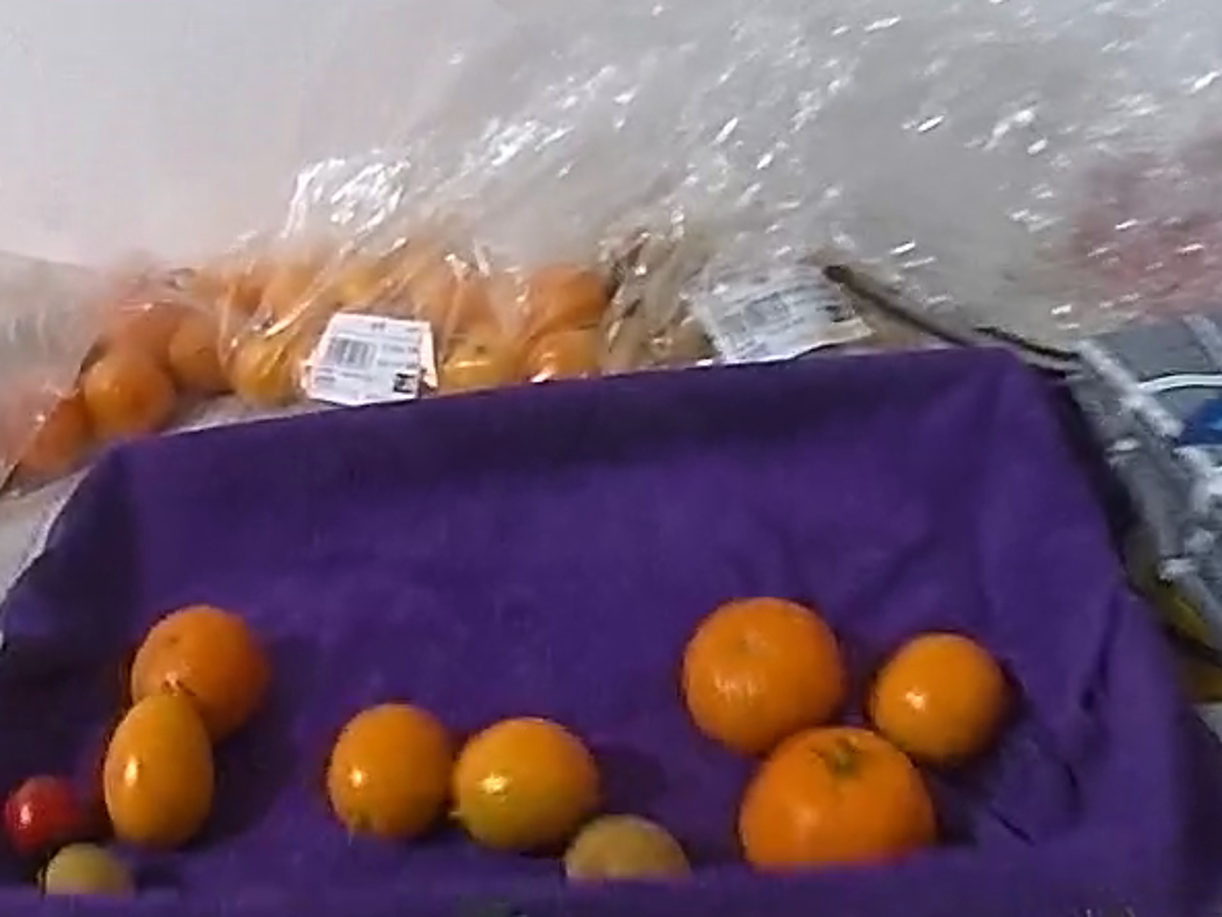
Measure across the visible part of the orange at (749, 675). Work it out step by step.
True size ≈ 4.1 cm
Endpoints: (687, 708), (830, 634)
Apparent size = √((830 − 687)² + (708 − 634)²) = 161 px
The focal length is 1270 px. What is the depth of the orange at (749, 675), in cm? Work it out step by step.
Distance from the camera = focal length × true size / apparent size = 1270 × 4.1 / 161 = 32.3 cm
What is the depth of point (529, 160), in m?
0.486
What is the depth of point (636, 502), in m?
0.418
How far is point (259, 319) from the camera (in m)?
0.498
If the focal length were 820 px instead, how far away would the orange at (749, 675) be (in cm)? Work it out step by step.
Distance from the camera = focal length × true size / apparent size = 820 × 4.1 / 161 = 20.9 cm
